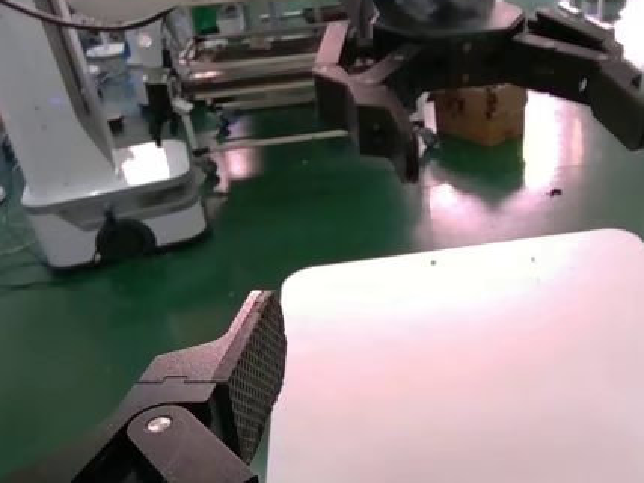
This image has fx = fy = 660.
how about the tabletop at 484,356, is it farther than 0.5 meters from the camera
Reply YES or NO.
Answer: YES
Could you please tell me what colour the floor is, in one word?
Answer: Green
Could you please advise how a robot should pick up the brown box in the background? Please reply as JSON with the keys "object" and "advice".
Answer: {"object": "brown box", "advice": "Hold it firmly by opposite sides, without crushing it, and lift it slowly while keeping it level."}
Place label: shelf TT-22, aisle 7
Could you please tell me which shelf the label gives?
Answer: Shelf TT-22
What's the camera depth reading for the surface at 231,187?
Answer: about 3.71 meters
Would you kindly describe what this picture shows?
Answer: A black gripper is seen beside an empty white surface with rounded corners, with a shiny floor, a white machine base and a brown box in the background.
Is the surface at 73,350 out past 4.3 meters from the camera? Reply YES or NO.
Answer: NO
